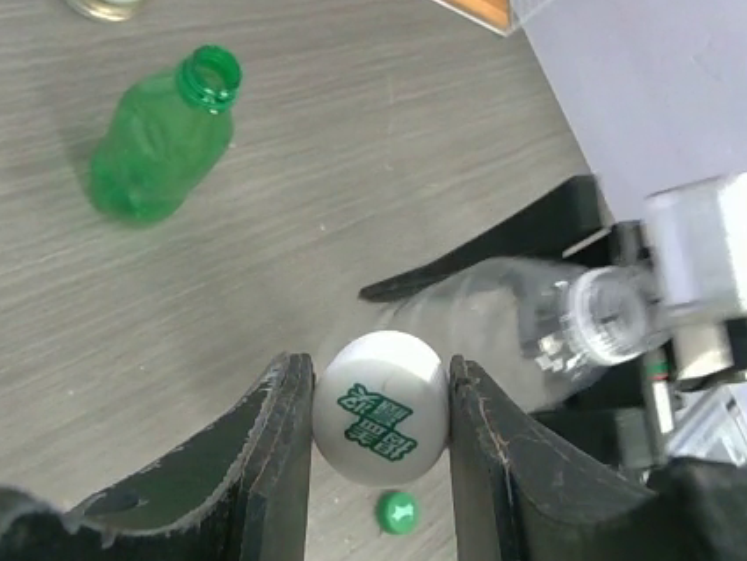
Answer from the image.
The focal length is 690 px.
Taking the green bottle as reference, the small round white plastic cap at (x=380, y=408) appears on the right side in the photo.
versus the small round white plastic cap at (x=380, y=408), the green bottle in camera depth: farther
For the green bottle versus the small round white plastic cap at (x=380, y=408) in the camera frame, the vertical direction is up.
